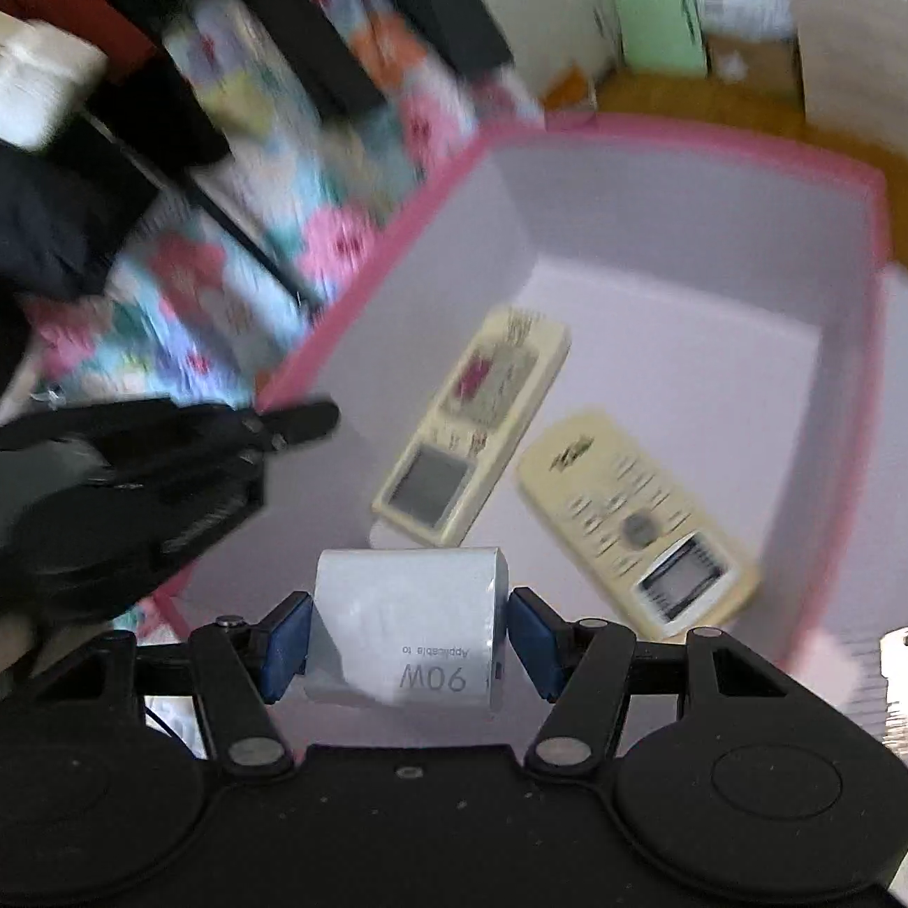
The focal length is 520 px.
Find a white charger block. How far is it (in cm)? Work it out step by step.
Location: (406, 628)
Opposite edges: (404, 705), (409, 551)
Size in the image = √((409 - 404)² + (705 - 551)²) = 154 px
Actual size ≈ 3.9 cm
Depth = focal length × actual size / size in the image = 520 × 3.9 / 154 = 13.2 cm
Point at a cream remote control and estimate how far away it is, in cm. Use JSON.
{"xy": [665, 566], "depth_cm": 19.5}
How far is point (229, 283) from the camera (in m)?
0.764
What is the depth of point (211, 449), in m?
0.154
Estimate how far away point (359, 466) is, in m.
0.258
